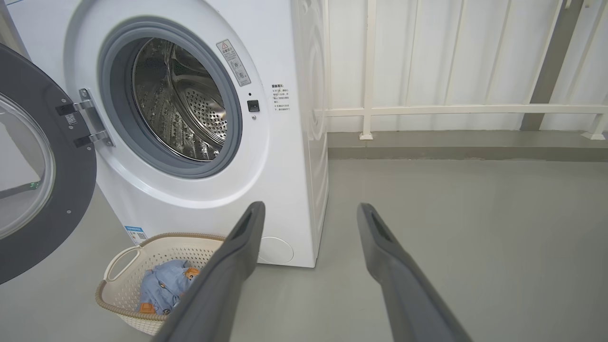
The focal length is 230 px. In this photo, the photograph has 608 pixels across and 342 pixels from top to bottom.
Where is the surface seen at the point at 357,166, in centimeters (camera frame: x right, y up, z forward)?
(27.9, 1.0, 116.5)

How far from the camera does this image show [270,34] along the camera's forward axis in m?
0.369

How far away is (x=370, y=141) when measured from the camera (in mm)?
1266

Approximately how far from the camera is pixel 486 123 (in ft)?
4.020

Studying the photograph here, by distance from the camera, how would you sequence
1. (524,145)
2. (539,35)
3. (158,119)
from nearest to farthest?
(158,119) → (539,35) → (524,145)

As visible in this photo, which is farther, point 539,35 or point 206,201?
point 539,35

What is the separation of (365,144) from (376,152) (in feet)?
0.225

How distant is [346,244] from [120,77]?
2.348 ft

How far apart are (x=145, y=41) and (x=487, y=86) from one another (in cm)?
133.3

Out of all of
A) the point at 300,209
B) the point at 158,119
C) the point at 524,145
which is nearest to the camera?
the point at 300,209

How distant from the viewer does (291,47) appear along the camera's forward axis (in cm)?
37.2

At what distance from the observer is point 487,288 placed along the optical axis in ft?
1.782

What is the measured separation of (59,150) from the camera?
0.457 metres

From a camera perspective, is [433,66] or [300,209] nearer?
[300,209]

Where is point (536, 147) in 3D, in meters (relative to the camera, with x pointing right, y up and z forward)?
(1.090, 0.097, 1.044)

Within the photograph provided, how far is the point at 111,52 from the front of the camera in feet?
1.468

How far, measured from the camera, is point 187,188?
1.937ft

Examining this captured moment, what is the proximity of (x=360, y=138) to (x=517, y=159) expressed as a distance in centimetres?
74.3

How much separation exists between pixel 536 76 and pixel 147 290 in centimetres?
162.7

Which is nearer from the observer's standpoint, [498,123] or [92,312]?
[92,312]

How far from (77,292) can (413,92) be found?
1.498 m

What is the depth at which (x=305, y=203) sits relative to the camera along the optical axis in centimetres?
51.5

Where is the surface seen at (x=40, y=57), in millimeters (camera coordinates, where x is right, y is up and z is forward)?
(-549, 234, 462)
